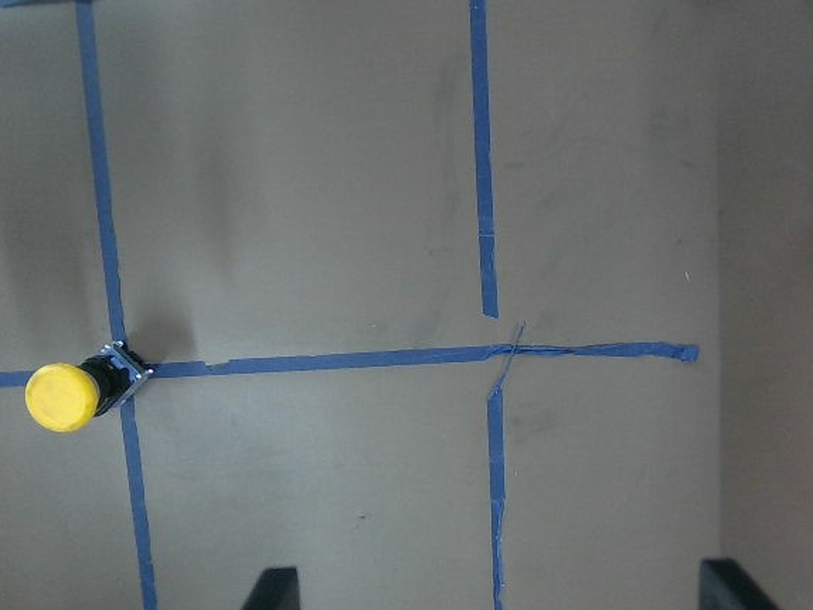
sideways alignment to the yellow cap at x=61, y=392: left by 8.7 inches
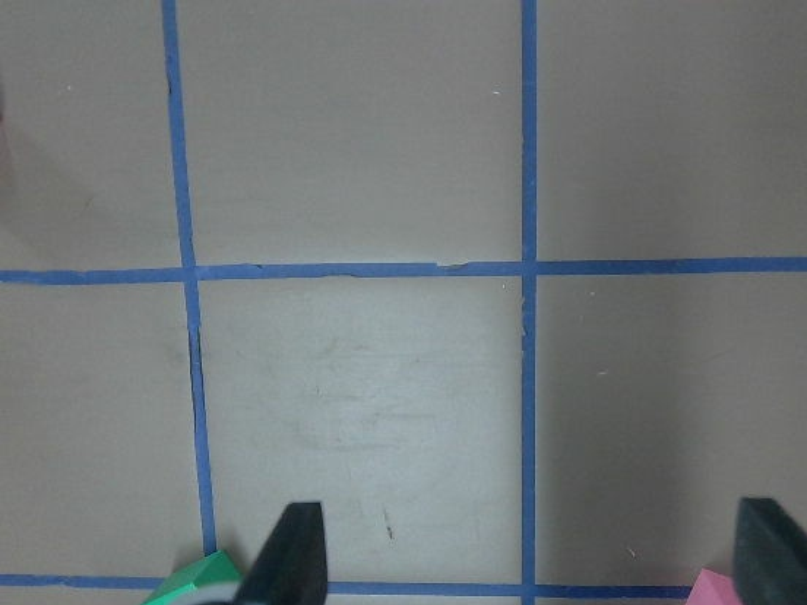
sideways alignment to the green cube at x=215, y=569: left by 8.4 inches
